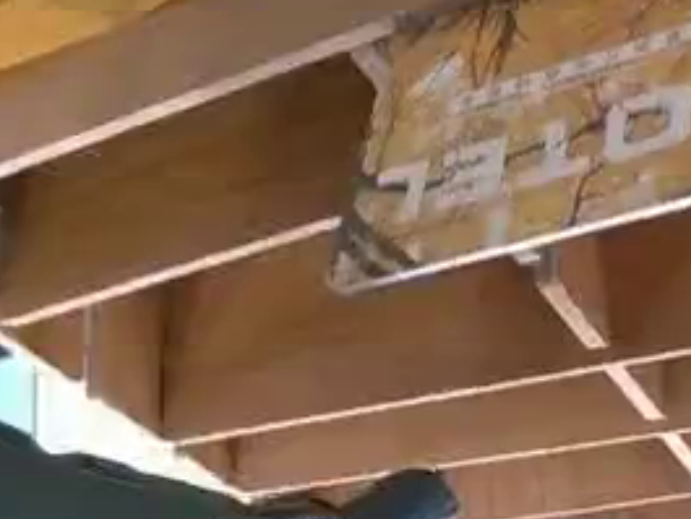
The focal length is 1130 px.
> closer one? the spot at pixel (439, 311) / the card at (601, 89)
the card at (601, 89)
> In three-dimensional space, how far apart are the card at (601, 89) and the spot at pixel (97, 97), in cm? No need to be exact.
~8 centimeters
> What's the depth to the spot at pixel (149, 241), in cm? No need to be exact.
~20 centimeters
